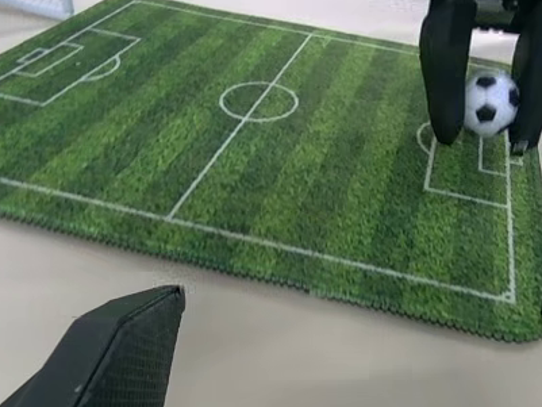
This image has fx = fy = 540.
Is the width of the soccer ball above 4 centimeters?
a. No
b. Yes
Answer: a
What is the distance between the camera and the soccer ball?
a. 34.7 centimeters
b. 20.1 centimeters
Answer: b
